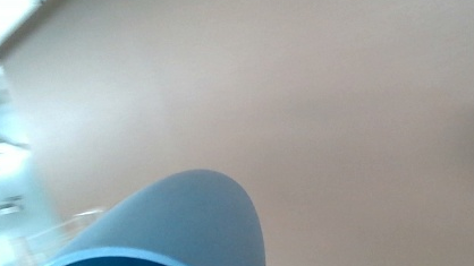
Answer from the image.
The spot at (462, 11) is 0.000 metres above the work surface.
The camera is 0.367 metres above the work surface.
